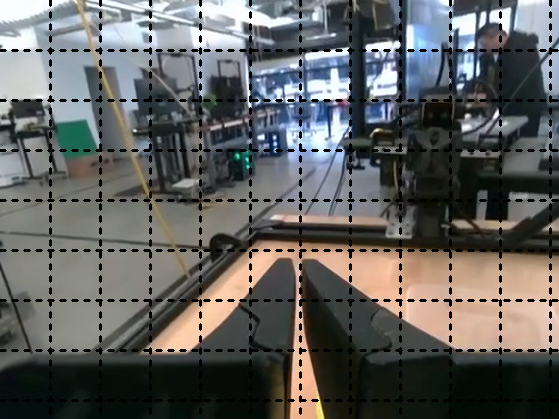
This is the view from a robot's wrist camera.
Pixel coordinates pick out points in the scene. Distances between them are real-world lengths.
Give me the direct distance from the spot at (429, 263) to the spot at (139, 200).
Looks like 4.70 meters.
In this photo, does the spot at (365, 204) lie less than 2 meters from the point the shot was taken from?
No
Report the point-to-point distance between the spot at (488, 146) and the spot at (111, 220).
It comes to 4.18 meters.
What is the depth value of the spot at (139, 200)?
It's 4.87 meters away.
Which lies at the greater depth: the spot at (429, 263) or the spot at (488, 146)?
Farther: the spot at (429, 263)
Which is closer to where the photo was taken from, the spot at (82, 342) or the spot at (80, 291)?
I'd say the spot at (82, 342).
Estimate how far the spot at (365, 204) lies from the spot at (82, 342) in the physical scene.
It's about 2.61 meters.
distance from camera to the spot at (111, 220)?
Roughly 4.11 meters.
